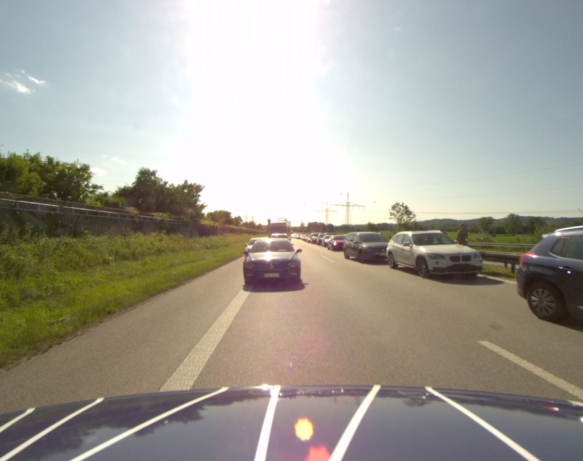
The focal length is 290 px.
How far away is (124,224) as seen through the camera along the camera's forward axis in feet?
51.9

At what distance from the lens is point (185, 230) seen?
25747mm

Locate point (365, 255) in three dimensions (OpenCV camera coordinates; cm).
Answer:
(370, 126, 1496)

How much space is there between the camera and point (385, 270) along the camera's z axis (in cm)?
1311

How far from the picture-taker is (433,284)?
9.19 m

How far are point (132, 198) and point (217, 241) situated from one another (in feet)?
34.0

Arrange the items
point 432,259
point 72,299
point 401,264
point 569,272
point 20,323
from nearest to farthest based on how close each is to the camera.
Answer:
point 569,272
point 20,323
point 72,299
point 432,259
point 401,264

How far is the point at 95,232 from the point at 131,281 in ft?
13.6

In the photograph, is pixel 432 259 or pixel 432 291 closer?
pixel 432 291

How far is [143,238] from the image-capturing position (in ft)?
55.3

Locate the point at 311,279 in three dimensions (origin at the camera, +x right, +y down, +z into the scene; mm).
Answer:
(736, 1828, 11042)

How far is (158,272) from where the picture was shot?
13.3 metres

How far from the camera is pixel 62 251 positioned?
10.0 m

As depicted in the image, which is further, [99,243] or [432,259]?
[99,243]

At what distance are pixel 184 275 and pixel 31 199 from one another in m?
6.42

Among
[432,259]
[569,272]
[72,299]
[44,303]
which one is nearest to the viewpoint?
[569,272]

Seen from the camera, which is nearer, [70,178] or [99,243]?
[99,243]

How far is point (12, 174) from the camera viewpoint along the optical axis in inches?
394

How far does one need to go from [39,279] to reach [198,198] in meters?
23.9

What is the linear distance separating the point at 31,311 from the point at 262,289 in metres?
5.73

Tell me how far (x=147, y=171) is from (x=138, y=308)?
1887 centimetres

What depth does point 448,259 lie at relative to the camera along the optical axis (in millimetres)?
9167

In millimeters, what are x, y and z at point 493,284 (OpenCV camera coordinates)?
(6006, 1616, 9068)
